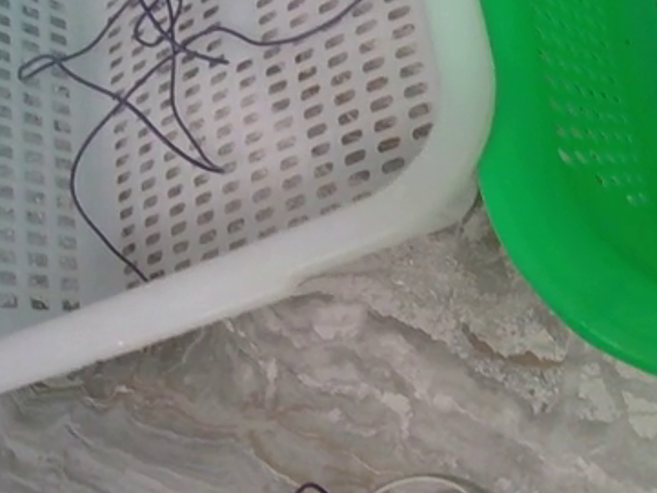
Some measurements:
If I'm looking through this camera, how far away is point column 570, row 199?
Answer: 15.9 centimeters
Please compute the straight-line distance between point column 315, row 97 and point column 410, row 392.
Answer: 13.5 centimeters
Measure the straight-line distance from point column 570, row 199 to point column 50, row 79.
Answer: 30.3 centimeters
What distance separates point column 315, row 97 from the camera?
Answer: 31.6 centimeters
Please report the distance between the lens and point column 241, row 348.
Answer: 31.5 centimeters
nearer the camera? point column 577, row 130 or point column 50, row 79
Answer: Point column 577, row 130
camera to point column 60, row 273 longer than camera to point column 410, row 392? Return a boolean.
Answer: True
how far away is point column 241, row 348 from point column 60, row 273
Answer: 9.5 centimeters
